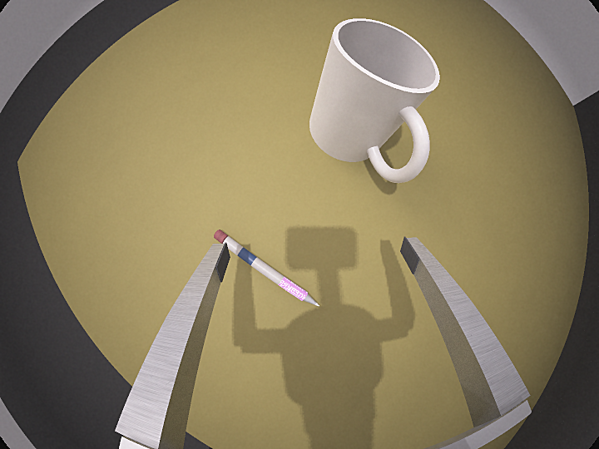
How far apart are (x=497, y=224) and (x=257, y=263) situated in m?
0.274

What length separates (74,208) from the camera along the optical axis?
0.512ft

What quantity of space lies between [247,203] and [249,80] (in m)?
0.129

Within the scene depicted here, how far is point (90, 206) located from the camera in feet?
0.522

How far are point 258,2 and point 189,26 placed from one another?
0.349 feet

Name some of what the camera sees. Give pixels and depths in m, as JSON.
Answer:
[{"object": "mug", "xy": [370, 100], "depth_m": 0.108}, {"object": "pen", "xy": [264, 268], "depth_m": 0.162}]

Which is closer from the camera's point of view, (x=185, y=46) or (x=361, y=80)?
(x=361, y=80)

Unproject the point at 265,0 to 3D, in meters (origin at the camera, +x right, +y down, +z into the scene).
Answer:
(-0.050, -0.334, 0.220)

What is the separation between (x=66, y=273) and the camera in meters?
0.146

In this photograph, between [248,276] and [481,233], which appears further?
[481,233]

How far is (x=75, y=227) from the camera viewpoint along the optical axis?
0.505ft

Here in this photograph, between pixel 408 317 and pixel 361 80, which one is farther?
pixel 408 317

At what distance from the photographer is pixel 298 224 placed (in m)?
0.177

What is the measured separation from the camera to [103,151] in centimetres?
16.8

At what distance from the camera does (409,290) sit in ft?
0.587

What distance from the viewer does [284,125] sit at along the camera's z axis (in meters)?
0.189

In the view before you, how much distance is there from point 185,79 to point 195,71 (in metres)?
0.014

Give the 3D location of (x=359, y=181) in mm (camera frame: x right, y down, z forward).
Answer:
(51, -37, 188)
